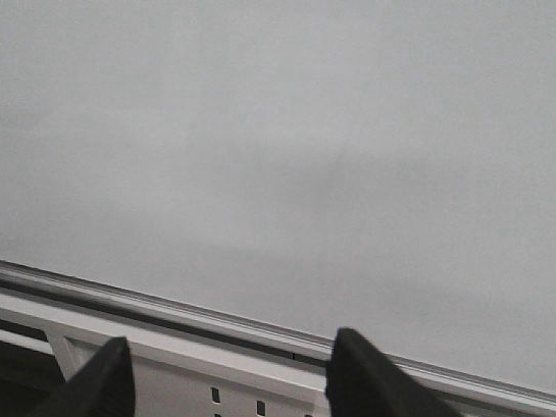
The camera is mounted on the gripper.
L/R of the whiteboard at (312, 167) w.r.t. gripper = right
forward reach from the fingertips to the whiteboard (cm) = 14.1
wrist image vertical delta from the gripper axis to the whiteboard (cm) = up: 1.5
